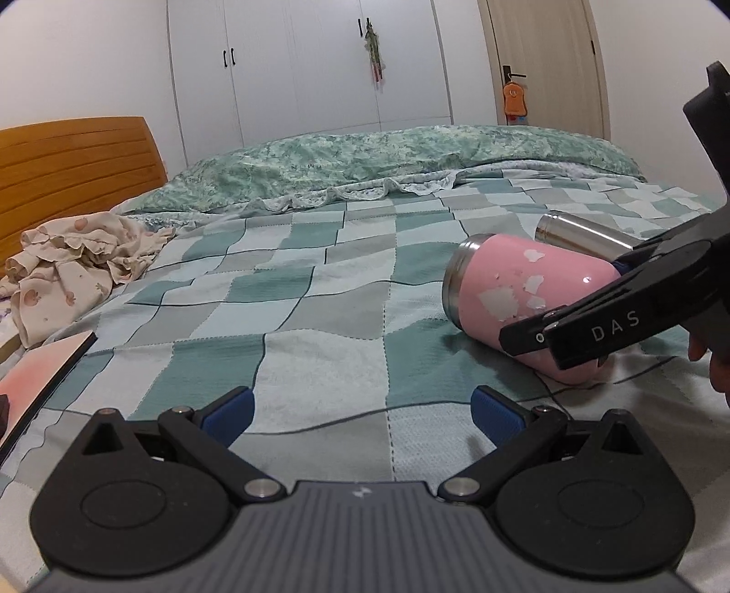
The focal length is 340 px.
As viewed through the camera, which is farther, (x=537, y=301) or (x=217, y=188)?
(x=217, y=188)

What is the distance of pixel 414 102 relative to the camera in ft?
5.743

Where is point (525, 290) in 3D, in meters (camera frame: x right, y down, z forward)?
(0.094, -0.008, 0.185)

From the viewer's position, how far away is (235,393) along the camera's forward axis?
0.419 ft

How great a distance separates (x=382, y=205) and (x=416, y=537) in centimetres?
68.5

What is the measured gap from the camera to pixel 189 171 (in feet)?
3.298

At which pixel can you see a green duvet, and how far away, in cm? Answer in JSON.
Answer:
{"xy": [388, 159], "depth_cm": 88.5}

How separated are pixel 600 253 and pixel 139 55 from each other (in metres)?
2.311

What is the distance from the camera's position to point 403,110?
1777 millimetres

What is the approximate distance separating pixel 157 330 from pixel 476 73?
2142mm

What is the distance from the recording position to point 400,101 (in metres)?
1.754

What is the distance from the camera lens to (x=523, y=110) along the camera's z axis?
1684 mm

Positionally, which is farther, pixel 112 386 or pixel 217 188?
pixel 217 188

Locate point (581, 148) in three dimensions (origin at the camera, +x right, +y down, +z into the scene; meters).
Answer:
(0.659, -0.474, 0.806)

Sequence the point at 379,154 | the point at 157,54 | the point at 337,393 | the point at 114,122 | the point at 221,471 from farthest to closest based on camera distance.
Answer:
1. the point at 157,54
2. the point at 114,122
3. the point at 379,154
4. the point at 337,393
5. the point at 221,471

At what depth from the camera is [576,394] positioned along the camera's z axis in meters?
0.174

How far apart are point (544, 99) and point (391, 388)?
2319mm

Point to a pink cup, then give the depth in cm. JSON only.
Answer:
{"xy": [516, 292], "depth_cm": 18.9}

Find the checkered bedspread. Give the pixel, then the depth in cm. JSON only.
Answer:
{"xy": [297, 292], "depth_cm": 37.4}

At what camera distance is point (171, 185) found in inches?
37.25
